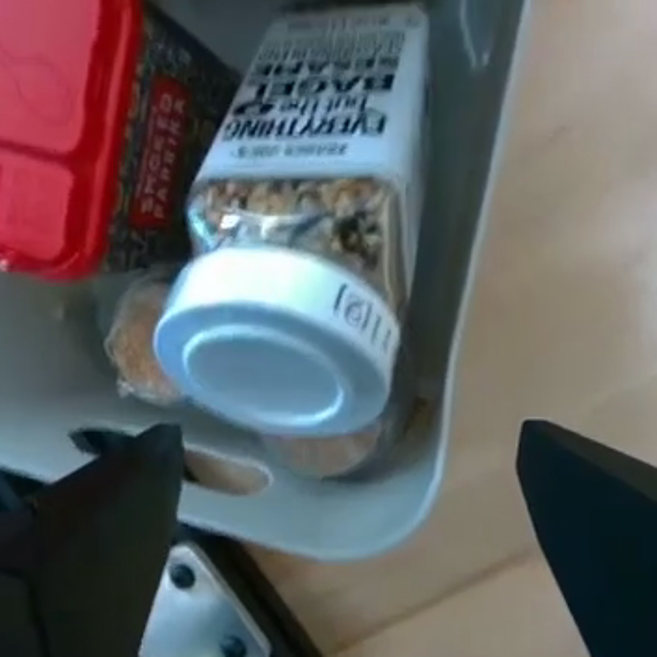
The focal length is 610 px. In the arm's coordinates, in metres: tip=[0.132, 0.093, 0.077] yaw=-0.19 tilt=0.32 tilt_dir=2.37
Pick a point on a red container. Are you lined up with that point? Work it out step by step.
Red container: at (15, 121)
Spot straight below the gripper: (358, 435)
Gap right in the image ≈ -0.075 m
Gap up in the image ≈ 0.061 m
Image right, in the arm's axes = (cos(yaw), sin(yaw)) = (cos(-0.19), sin(-0.19)) = (0.982, -0.189)
Image up, in the arm's axes = (-sin(yaw), cos(yaw)) = (0.189, 0.982)
Move = gap right * image right + gap up * image up = -0.075 * (0.982, -0.189) + 0.061 * (0.189, 0.982) = (-0.062, 0.074) m
New position = tip + move = (0.132, 0.093) + (-0.062, 0.074) = (0.070, 0.167) m
Distance to move = sqrt((-0.062)^2 + 0.074^2) = 0.097 m
Lined up (within 0.02 m)? 0.097 >= 0.02, so no
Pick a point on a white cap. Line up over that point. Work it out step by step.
White cap: at (268, 350)
Spot straight below the gripper: (358, 435)
Gap right in the image ≈ -0.015 m
Gap up in the image ≈ 0.018 m
Image right, in the arm's axes = (cos(yaw), sin(yaw)) = (cos(-0.19), sin(-0.19)) = (0.982, -0.189)
Image up, in the arm's axes = (-sin(yaw), cos(yaw)) = (0.189, 0.982)
Move = gap right * image right + gap up * image up = -0.015 * (0.982, -0.189) + 0.018 * (0.189, 0.982) = (-0.011, 0.021) m
New position = tip + move = (0.132, 0.093) + (-0.011, 0.021) = (0.121, 0.114) m
Distance to move = sqrt((-0.011)^2 + 0.021^2) = 0.024 m
Lined up already (within 0.02 m)? 0.024 >= 0.02, so no
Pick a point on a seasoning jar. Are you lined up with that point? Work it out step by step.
Seasoning jar: at (302, 168)
Spot straight below the gripper: (358, 435)
Gap right in the image ≈ -0.012 m
Gap up in the image ≈ 0.050 m
Image right, in the arm's axes = (cos(yaw), sin(yaw)) = (cos(-0.19), sin(-0.19)) = (0.982, -0.189)
Image up, in the arm's axes = (-sin(yaw), cos(yaw)) = (0.189, 0.982)
Move = gap right * image right + gap up * image up = -0.012 * (0.982, -0.189) + 0.050 * (0.189, 0.982) = (-0.002, 0.051) m
New position = tip + move = (0.132, 0.093) + (-0.002, 0.051) = (0.130, 0.144) m
Distance to move = sqrt((-0.002)^2 + 0.051^2) = 0.051 m
Lined up (within 0.02 m)? 0.051 >= 0.02, so no
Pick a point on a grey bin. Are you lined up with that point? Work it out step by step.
Grey bin: at (375, 509)
Spot straight below the gripper: (358, 435)
Gap right in the image ≈ 0.001 m
Gap up in the image ≈ -0.025 m
Image right, in the arm's axes = (cos(yaw), sin(yaw)) = (cos(-0.19), sin(-0.19)) = (0.982, -0.189)
Image up, in the arm's axes = (-sin(yaw), cos(yaw)) = (0.189, 0.982)
Move = gap right * image right + gap up * image up = 0.001 * (0.982, -0.189) + (-0.025) * (0.189, 0.982) = (-0.004, -0.025) m
New position = tip + move = (0.132, 0.093) + (-0.004, -0.025) = (0.128, 0.068) m
Distance to move = sqrt((-0.004)^2 + (-0.025)^2) = 0.025 m
Lined up (within 0.02 m)? 0.025 >= 0.02, so no
